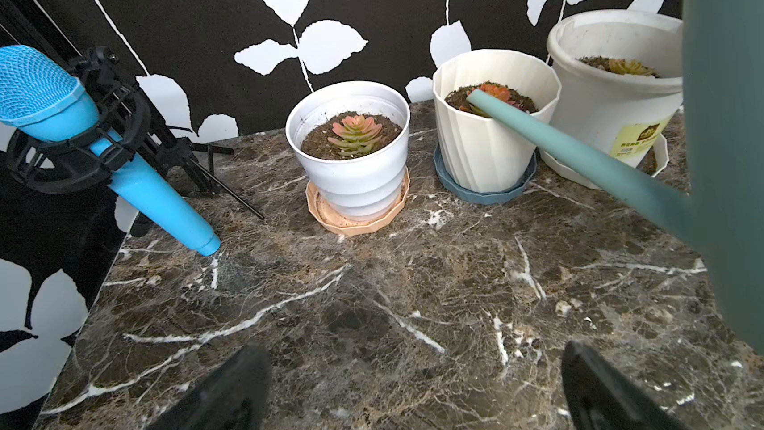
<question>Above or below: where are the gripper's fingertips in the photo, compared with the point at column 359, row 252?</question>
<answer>below</answer>
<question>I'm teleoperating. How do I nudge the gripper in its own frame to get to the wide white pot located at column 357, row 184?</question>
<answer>left 5.7 cm, then down 4.7 cm, then forward 20.9 cm</answer>
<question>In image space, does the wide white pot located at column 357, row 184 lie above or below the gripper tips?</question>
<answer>above</answer>
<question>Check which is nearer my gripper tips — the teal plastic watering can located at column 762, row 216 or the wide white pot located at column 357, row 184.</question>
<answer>teal plastic watering can</answer>
